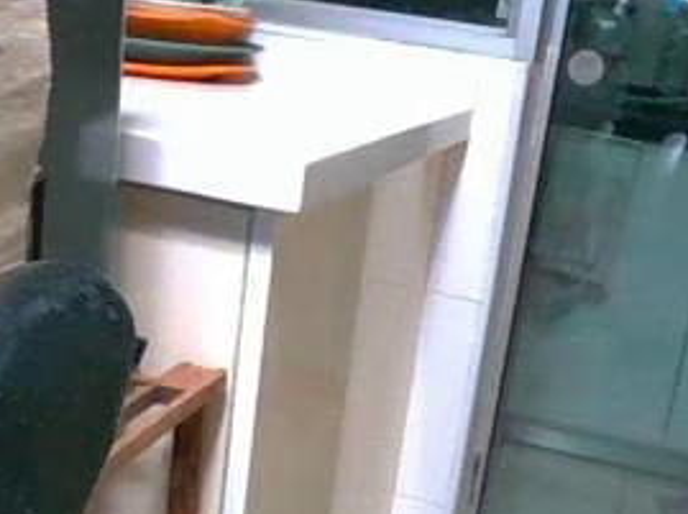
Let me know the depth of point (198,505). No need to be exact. 75 centimeters
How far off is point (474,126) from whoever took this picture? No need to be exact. 111 centimeters
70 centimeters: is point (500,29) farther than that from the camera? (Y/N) Y
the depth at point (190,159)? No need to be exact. 71 centimeters
